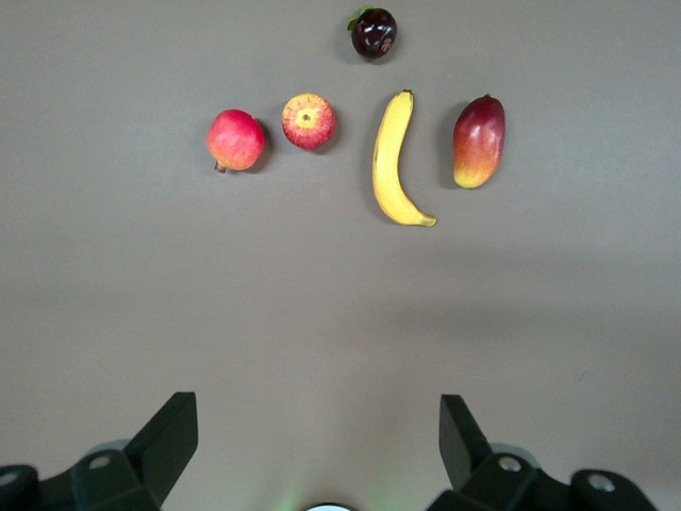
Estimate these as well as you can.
The pinkish-red fruit located at 235,138 width?
[1] 7.3 inches
[2] 4.6 inches
[3] 2.9 inches
[4] 1.9 inches
=> [3]
Could you estimate how far the pinkish-red fruit located at 235,138 is from the camera?
[1] 21.2 inches
[2] 11.6 inches
=> [1]
